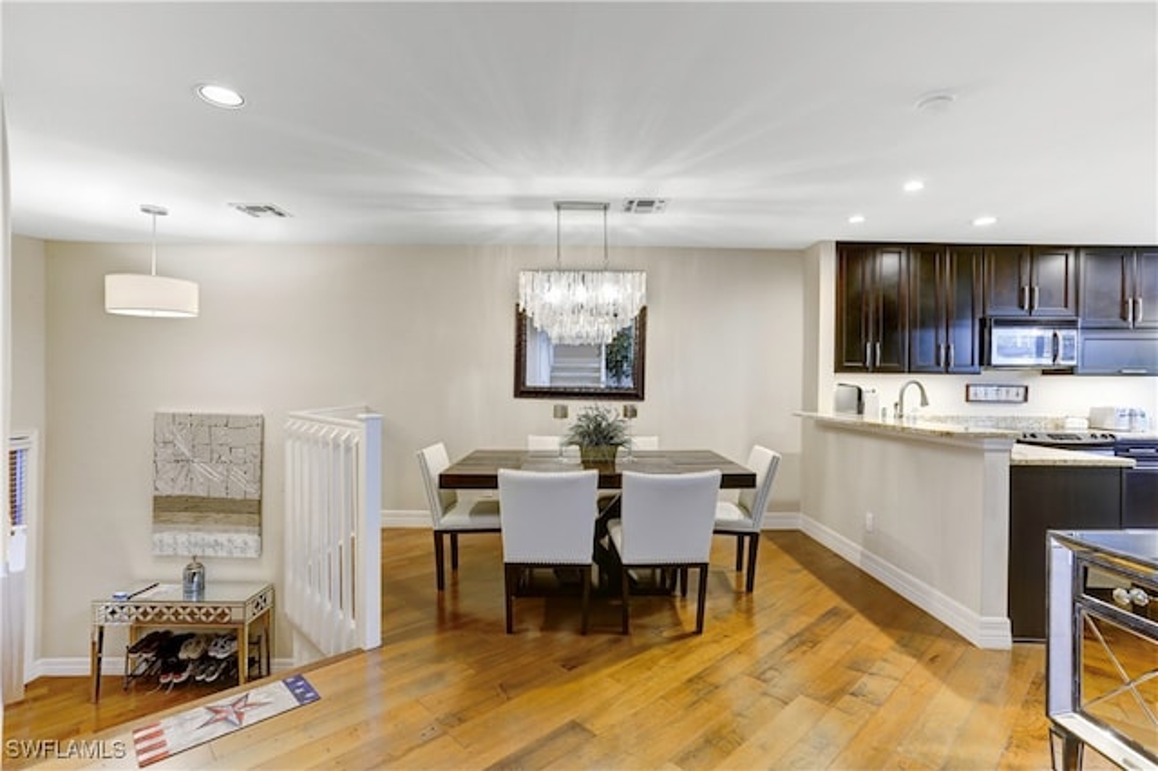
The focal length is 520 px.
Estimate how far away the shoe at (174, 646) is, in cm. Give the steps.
Edges: (156, 650), (198, 650)
Real size parallel to the image plane ≈ 35.1 cm
Size in the image = 198 − 156 = 42 px
Distance from the camera = focal length × real size ÷ size in the image = 520 × 35.1 ÷ 42 = 434.6 cm
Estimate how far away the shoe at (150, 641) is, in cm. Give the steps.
Edges: (127, 652), (172, 633)
Real size parallel to the image plane ≈ 40.0 cm
Size in the image = √((172 − 127)² + (652 − 633)²) = 49 px
Distance from the camera = focal length × real size ÷ size in the image = 520 × 40.0 ÷ 49 = 424.5 cm
